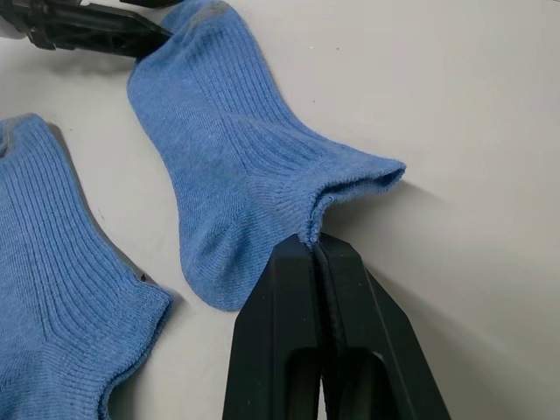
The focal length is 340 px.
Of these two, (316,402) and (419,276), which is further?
(419,276)

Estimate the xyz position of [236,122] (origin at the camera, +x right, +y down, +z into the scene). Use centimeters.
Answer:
(-1.9, -3.9, 15.2)

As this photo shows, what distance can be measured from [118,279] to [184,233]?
3.5 cm

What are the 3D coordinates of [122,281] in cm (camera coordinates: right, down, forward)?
(-6.7, 3.0, 14.5)

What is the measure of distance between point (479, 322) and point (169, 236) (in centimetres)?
12.5

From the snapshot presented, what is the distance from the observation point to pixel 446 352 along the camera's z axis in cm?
10.7

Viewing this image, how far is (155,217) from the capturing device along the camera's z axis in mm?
162

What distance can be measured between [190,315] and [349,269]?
0.280 ft

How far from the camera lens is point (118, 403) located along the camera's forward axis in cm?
12.7

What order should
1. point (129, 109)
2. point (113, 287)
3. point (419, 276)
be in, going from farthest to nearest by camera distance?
point (129, 109) → point (113, 287) → point (419, 276)

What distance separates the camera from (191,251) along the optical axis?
0.444 feet

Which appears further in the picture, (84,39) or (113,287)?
(84,39)

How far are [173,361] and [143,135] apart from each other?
4.76 inches

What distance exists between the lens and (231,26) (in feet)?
0.62

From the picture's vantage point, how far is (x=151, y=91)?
0.19 metres

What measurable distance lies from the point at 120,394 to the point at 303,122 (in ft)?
0.44

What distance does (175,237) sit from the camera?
6.05 inches

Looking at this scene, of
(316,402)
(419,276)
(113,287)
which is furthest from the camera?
(113,287)

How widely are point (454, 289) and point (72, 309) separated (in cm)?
15.0

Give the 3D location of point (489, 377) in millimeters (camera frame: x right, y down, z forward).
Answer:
(63, 50, 102)

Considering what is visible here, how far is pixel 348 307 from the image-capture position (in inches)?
2.53

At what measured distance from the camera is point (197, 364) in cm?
12.7
